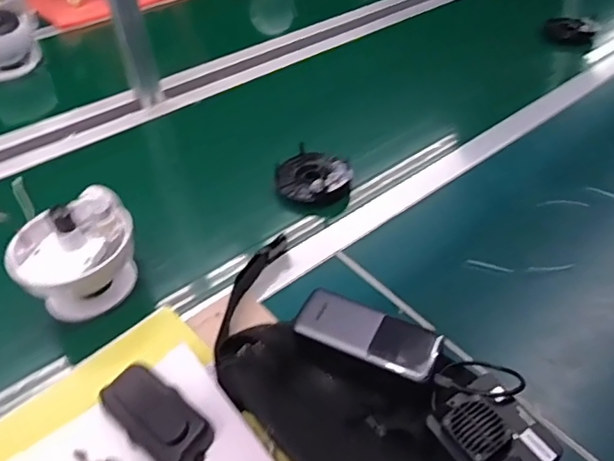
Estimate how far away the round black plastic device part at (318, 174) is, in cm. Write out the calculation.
Edges: (274, 174), (353, 174)
True size ≈ 10.7 cm
Apparent size = 353 − 274 = 79 px
Focal length ≈ 530 px
Distance from the camera = focal length × true size / apparent size = 530 × 10.7 / 79 = 71.8 cm
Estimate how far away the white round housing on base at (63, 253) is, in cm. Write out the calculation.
Edges: (10, 277), (129, 211)
True size ≈ 14.6 cm
Apparent size = √((129 − 10)² + (277 − 211)²) = 136 px
Distance from the camera = focal length × true size / apparent size = 530 × 14.6 / 136 = 56.9 cm
